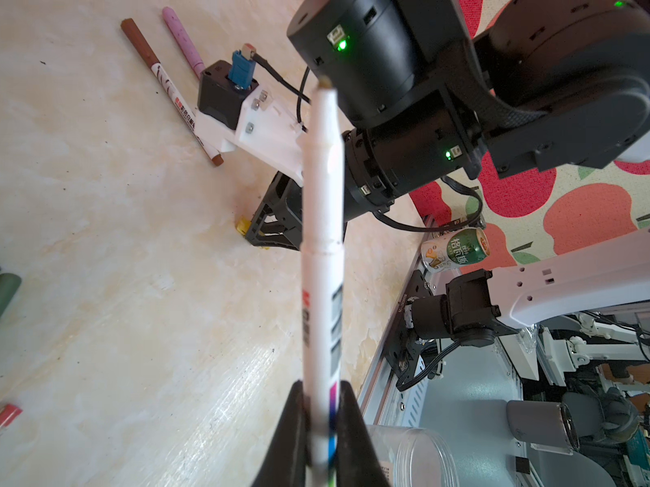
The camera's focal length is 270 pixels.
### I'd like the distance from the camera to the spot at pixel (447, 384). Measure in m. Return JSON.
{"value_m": 0.508}

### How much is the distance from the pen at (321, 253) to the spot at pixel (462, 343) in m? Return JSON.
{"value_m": 0.405}

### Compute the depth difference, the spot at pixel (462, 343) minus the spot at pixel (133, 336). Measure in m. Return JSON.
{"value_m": 0.199}

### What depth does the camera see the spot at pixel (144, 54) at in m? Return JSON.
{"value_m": 0.247}

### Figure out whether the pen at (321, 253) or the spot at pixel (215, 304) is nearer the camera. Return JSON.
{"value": "pen at (321, 253)"}

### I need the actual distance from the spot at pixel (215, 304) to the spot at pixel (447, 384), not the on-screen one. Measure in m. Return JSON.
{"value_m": 0.458}

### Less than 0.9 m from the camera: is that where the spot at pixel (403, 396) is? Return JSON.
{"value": true}

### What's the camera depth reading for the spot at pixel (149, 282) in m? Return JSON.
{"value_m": 0.209}

